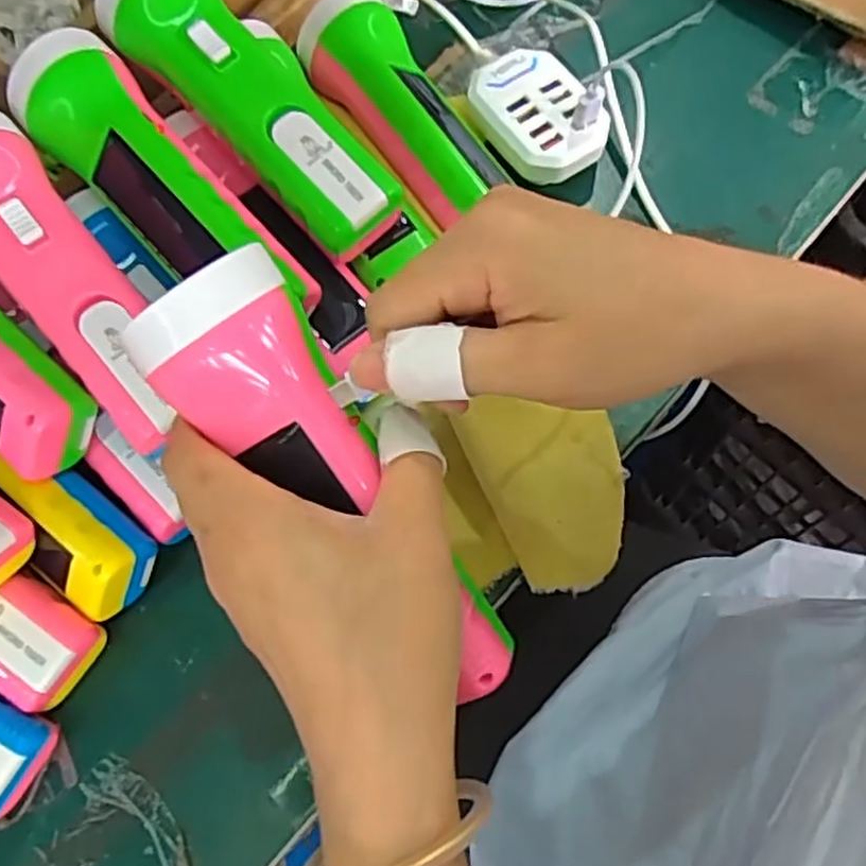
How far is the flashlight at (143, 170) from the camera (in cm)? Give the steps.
Endpoints: (37, 39), (309, 311)
Actual size ≈ 16.9 cm
Size in the image = √((309 - 37)² + (311 - 39)²) = 385 px
Focal length ≈ 770 px
Depth = focal length · actual size / size in the image = 770 · 16.9 / 385 = 33.8 cm
